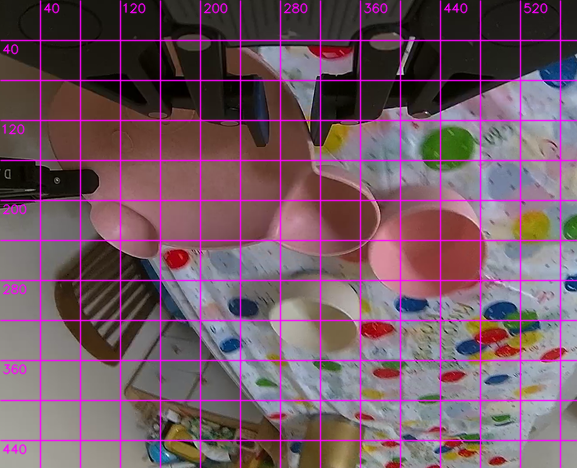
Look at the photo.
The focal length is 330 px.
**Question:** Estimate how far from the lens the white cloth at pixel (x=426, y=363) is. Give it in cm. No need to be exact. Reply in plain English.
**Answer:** Looking through the camera, the white cloth at pixel (x=426, y=363) is about 47 centimetres away.

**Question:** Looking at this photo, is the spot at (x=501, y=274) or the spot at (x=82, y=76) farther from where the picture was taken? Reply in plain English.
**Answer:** Given the spot at (x=501, y=274) and the spot at (x=82, y=76), the farther one from the lens is the spot at (x=501, y=274).

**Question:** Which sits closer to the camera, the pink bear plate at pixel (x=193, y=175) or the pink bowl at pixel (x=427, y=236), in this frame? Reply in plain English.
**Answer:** Between the pink bear plate at pixel (x=193, y=175) and the pink bowl at pixel (x=427, y=236), the one closer to the camera is the pink bear plate.

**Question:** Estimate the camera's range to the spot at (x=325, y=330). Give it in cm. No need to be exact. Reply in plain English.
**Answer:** From where the picture was taken, the spot at (x=325, y=330) is about 43 centimetres away.

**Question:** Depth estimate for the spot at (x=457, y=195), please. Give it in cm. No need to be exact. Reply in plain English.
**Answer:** The camera is separated from the spot at (x=457, y=195) by 27 centimetres.

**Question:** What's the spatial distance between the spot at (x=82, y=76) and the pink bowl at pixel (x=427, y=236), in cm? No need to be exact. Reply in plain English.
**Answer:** The straight-line distance between the spot at (x=82, y=76) and the pink bowl at pixel (x=427, y=236) is 33 centimetres.

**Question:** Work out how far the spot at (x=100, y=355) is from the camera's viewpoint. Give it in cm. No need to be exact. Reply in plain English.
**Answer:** The camera is separated from the spot at (x=100, y=355) by 96 centimetres.

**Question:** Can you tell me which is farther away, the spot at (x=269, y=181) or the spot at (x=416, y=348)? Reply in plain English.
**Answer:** Depth comparison of the spot at (x=269, y=181) and the spot at (x=416, y=348): the farther is the spot at (x=416, y=348).

